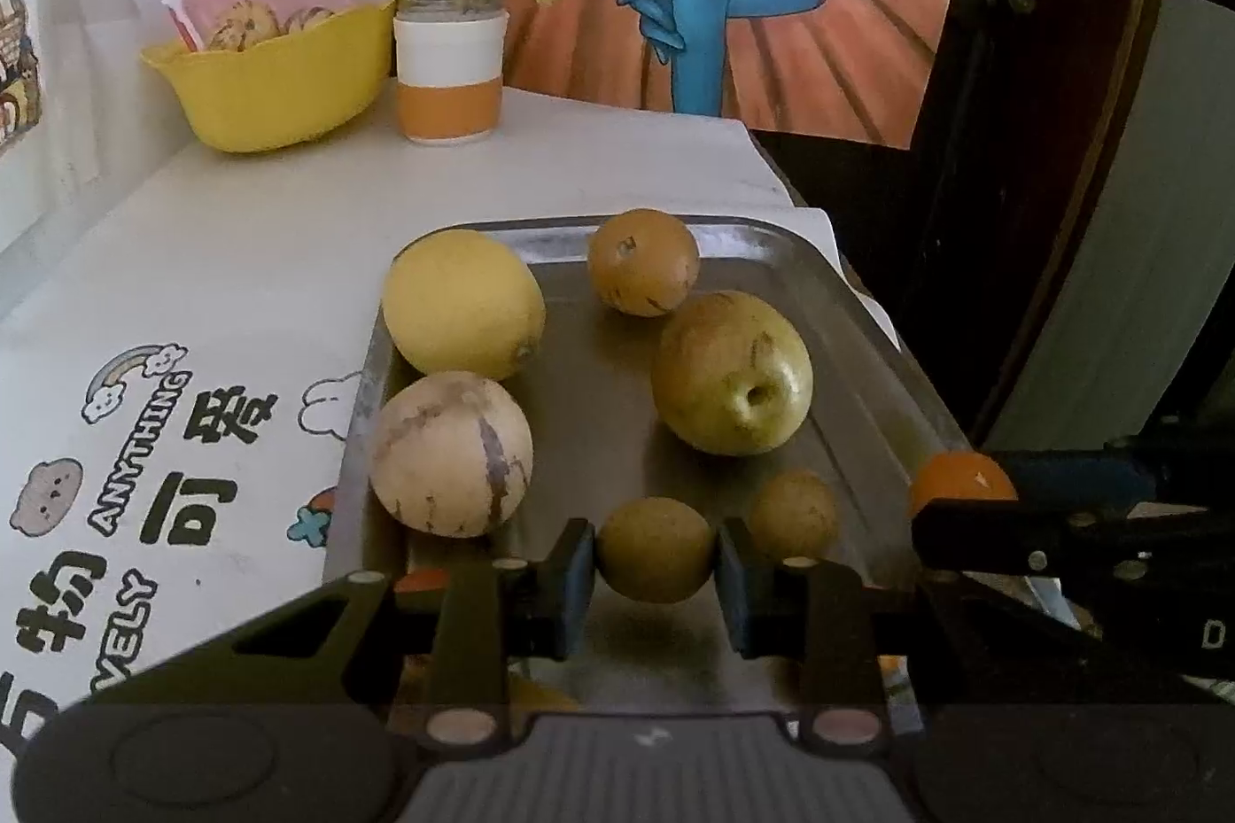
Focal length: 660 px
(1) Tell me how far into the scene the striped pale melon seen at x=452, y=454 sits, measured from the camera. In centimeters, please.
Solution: 16.3cm
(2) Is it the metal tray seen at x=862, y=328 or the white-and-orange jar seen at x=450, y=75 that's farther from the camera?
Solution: the white-and-orange jar
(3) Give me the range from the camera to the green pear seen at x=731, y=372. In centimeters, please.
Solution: 18.7cm
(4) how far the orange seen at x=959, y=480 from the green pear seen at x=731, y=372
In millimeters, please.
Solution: 72mm
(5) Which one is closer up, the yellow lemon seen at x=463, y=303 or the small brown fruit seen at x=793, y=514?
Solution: the small brown fruit
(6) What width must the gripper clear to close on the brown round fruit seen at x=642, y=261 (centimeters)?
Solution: 4.7cm
